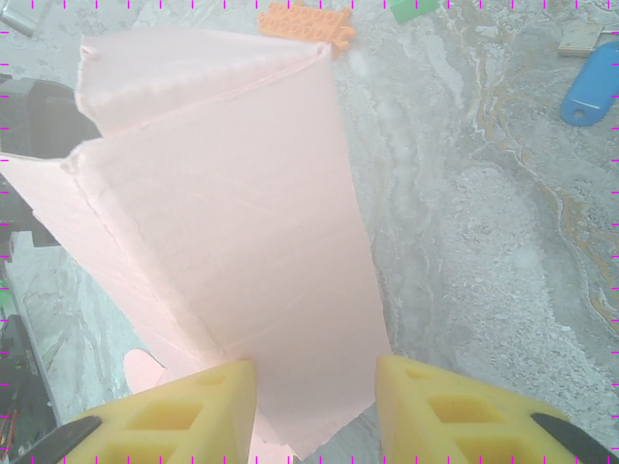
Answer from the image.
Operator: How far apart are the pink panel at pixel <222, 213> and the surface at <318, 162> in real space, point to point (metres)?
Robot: 0.023 m
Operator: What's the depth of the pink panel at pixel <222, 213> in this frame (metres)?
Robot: 0.077 m
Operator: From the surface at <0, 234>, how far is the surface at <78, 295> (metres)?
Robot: 0.347 m
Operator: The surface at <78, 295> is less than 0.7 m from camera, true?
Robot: Yes
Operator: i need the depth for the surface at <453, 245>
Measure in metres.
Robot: 0.228 m
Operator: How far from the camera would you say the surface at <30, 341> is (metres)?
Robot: 0.471 m
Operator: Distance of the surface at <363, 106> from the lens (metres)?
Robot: 0.293 m
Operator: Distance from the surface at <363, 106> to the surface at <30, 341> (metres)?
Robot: 0.492 m
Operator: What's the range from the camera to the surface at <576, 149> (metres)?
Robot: 0.207 m
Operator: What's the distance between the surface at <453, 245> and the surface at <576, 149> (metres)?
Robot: 0.084 m
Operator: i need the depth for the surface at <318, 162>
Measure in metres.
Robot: 0.082 m
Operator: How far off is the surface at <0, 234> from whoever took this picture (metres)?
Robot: 0.137 m
